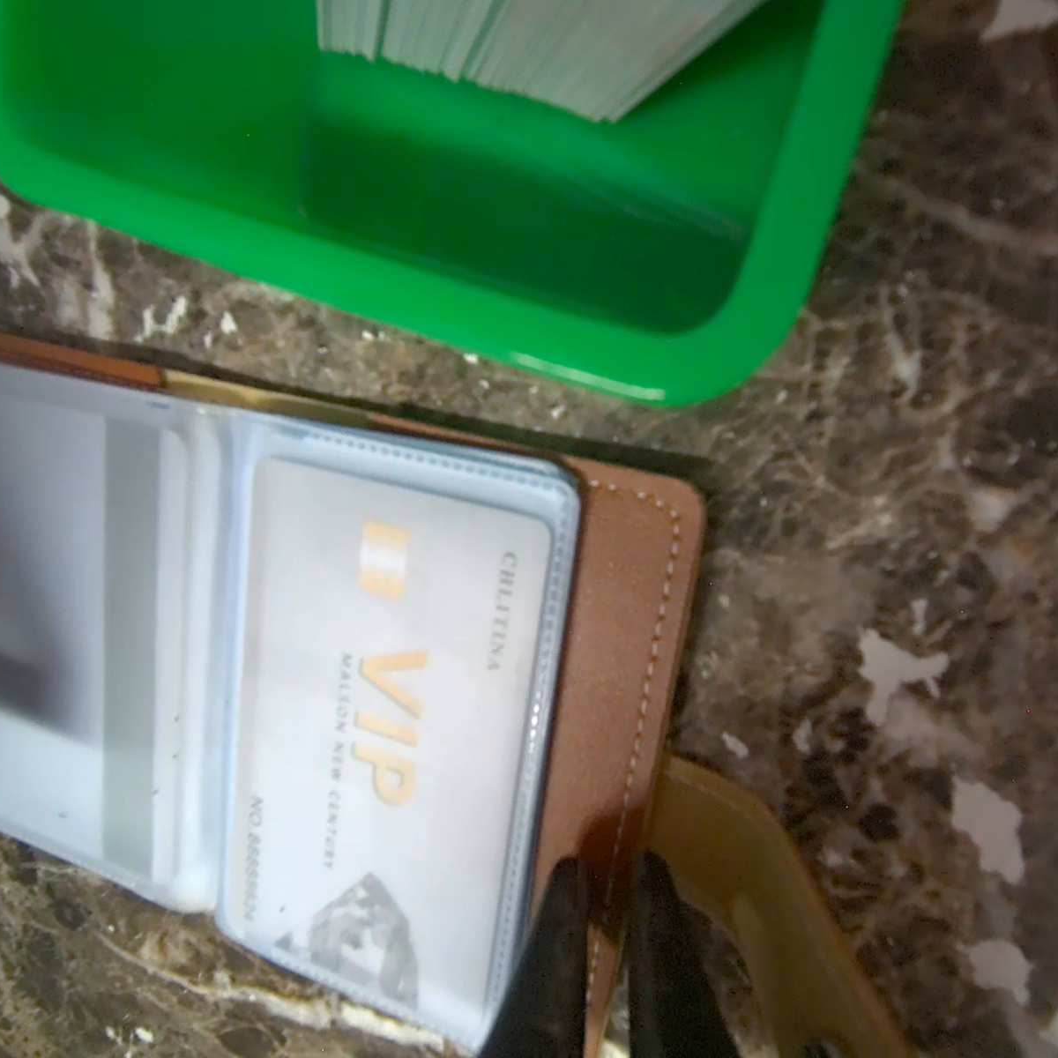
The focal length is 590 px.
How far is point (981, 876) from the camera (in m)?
0.09
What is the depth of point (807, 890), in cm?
8.6
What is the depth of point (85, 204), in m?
0.06
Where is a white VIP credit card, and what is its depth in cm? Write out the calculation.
Location: (400, 604)
Endpoints: (355, 997), (414, 488)
Span in the image = sqrt((414 - 355)^2 + (997 - 488)^2) = 512 px
Real span: about 8.7 cm
Depth = focal length * real span / span in the image = 590 * 8.7 / 512 = 10.0 cm
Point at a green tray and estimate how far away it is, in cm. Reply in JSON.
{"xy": [612, 255], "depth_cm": 8.8}
